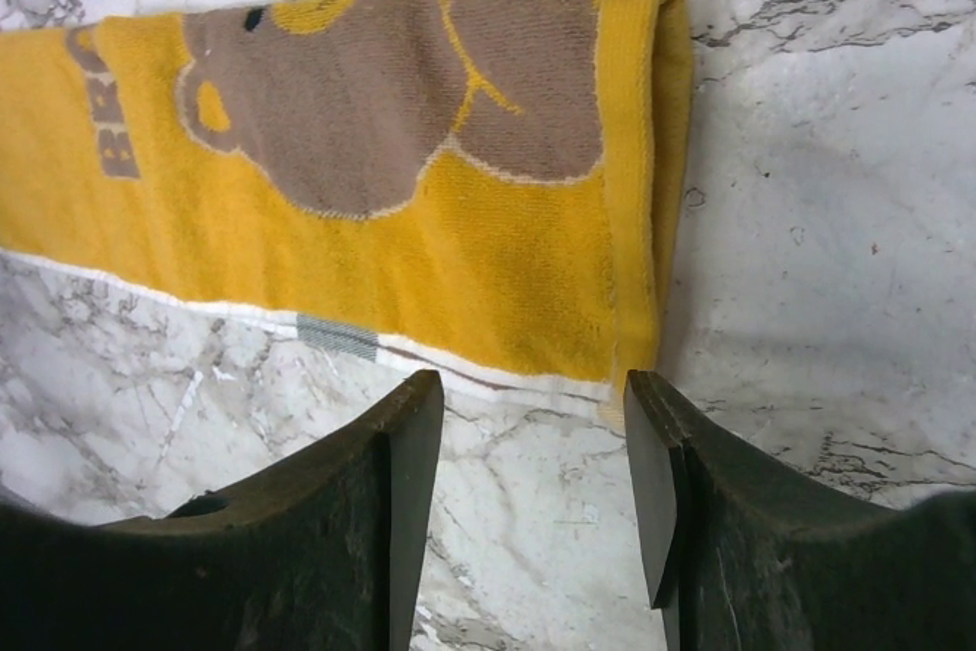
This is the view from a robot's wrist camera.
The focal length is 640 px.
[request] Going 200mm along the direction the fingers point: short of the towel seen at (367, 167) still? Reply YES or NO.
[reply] NO
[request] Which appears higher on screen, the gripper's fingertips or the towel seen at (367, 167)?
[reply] the towel seen at (367, 167)
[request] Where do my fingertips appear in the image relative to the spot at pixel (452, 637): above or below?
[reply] above
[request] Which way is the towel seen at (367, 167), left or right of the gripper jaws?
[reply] left
